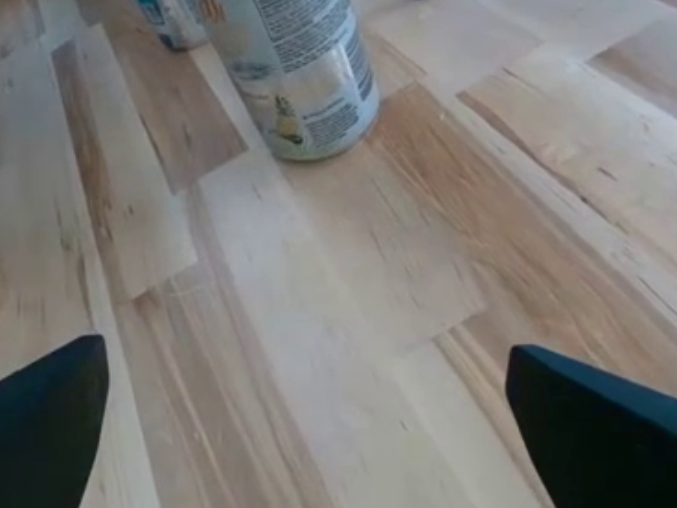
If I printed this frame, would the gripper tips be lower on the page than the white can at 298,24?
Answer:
yes
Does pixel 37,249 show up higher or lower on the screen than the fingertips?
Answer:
higher
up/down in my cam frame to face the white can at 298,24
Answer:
up
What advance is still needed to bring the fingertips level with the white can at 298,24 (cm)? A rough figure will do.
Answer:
14 centimetres
